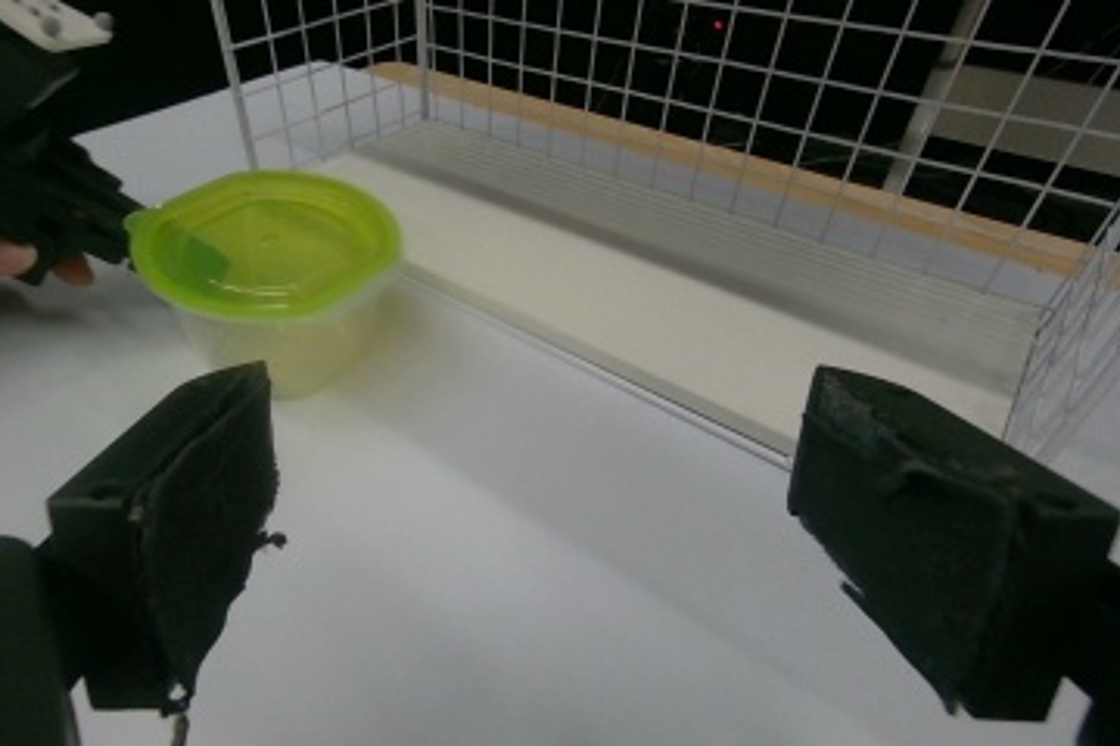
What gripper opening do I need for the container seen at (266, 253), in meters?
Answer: 0.100
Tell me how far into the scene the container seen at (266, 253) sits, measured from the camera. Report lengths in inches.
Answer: 12.4
